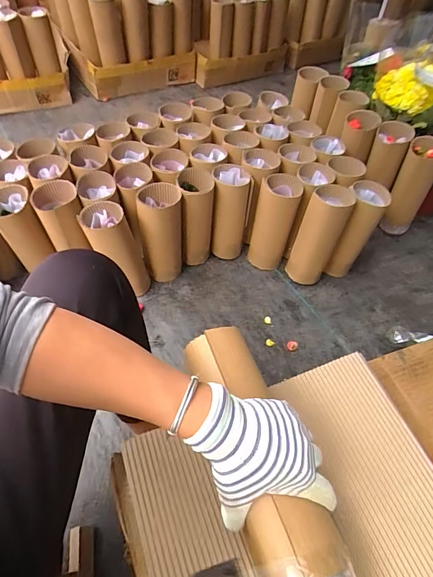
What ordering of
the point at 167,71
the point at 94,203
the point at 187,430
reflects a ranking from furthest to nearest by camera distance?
the point at 167,71, the point at 94,203, the point at 187,430

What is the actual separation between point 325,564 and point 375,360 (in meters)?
0.364

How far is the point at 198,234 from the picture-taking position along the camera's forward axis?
0.921m

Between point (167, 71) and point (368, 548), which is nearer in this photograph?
point (368, 548)

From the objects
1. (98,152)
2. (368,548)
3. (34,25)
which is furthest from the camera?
(34,25)

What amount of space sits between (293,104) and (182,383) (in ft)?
3.277

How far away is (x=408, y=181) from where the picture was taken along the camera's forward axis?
0.935m

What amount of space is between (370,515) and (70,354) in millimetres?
371

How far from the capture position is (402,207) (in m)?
1.004

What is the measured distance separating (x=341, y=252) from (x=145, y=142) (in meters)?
0.561

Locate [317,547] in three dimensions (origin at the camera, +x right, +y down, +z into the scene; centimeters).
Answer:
(8.6, 22.1, 31.0)

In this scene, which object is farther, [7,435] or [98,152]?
[98,152]

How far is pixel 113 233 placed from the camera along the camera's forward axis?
76.2cm

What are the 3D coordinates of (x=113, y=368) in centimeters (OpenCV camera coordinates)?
(-8.4, 6.5, 29.6)

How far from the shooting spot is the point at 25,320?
284 millimetres

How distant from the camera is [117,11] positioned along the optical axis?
1291 mm

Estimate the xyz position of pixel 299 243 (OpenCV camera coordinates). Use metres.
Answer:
(0.206, -0.112, 0.901)

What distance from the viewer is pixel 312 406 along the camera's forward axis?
477 millimetres

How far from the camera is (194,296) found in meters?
0.937

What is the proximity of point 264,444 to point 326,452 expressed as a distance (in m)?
0.172

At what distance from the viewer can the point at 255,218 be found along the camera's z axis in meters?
0.912

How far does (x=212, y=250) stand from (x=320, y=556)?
785 millimetres
